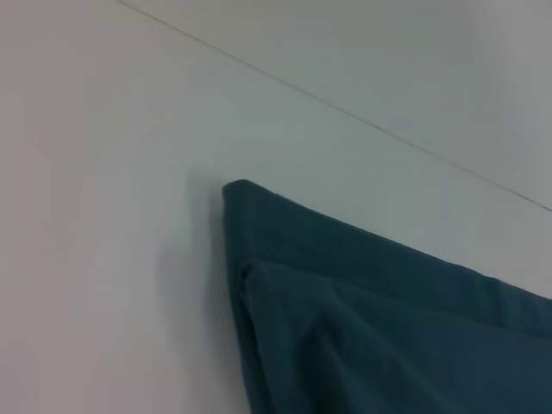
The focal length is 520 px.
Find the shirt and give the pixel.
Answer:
(372,319)

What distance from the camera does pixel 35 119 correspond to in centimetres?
21.6

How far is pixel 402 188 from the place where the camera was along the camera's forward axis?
0.340 metres

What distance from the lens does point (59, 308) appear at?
17.8 centimetres

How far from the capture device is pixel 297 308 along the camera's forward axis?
226 millimetres

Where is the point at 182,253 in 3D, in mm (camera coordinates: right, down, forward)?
(-36, 18, 218)

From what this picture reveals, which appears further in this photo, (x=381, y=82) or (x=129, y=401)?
(x=381, y=82)

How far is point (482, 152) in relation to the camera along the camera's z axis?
0.437 meters

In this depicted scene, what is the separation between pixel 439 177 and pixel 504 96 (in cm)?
22.6

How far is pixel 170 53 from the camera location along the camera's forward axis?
29.0 cm

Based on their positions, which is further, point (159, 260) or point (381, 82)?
point (381, 82)

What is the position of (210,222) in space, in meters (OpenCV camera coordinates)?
(-0.027, 0.006, 0.236)

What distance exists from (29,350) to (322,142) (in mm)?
207

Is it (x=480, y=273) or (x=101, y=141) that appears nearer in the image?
(x=101, y=141)

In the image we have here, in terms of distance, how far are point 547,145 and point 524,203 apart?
0.136 metres

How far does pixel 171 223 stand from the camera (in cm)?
22.3

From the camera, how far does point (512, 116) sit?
0.521 meters

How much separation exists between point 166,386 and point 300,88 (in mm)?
220
